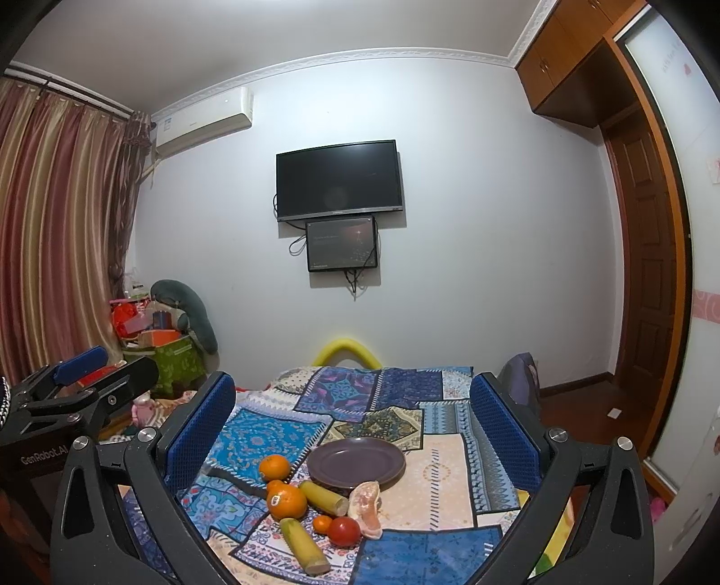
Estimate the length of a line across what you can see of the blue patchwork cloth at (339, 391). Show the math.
Physical span ≈ 19.5 cm
Edges: (307, 384), (370, 399)
Span in pixels = √((370 - 307)² + (399 - 384)²) = 65 px
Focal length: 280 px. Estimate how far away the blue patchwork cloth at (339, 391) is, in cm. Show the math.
Depth = focal length · physical span / span in pixels = 280 · 19.5 / 65 = 84.0 cm
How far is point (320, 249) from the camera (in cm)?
152.8
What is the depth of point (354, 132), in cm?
150.5
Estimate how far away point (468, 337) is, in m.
1.559
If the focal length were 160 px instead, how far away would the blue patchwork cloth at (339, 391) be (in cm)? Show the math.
Depth = focal length · physical span / span in pixels = 160 · 19.5 / 65 = 48.0 cm
